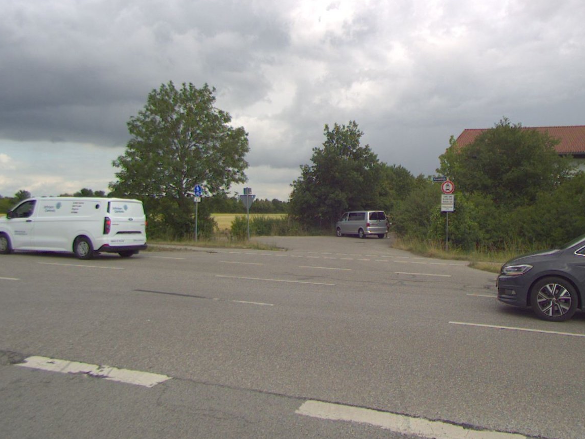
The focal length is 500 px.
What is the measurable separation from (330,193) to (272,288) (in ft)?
97.7

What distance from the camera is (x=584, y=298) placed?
703 cm

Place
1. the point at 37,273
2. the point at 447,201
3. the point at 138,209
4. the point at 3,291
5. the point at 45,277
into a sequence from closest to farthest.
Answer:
1. the point at 3,291
2. the point at 45,277
3. the point at 37,273
4. the point at 138,209
5. the point at 447,201

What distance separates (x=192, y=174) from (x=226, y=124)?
363cm

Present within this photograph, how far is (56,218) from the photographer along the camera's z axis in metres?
16.6

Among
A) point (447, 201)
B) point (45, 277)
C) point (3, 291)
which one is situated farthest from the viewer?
point (447, 201)

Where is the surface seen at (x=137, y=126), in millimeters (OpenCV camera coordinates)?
(-8356, -4869, 28108)

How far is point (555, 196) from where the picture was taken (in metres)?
23.8

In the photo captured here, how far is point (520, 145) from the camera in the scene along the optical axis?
26.7 metres

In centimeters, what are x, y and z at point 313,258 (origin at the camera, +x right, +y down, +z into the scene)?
(76, 128, 1733)

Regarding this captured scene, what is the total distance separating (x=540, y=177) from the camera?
26.6 meters

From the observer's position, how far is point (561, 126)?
4365cm

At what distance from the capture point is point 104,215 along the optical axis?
15820 mm

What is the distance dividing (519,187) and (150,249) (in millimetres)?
19969

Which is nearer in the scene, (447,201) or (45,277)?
(45,277)

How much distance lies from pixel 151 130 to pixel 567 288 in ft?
77.9

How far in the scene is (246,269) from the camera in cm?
1329

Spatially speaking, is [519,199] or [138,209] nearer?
[138,209]

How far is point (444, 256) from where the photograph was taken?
1930 centimetres

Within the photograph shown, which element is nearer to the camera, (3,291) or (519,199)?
(3,291)

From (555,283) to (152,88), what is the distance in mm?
25355

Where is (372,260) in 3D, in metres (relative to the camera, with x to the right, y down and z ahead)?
(2.74, 1.33, 16.90)

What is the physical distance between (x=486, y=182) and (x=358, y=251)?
11.6m
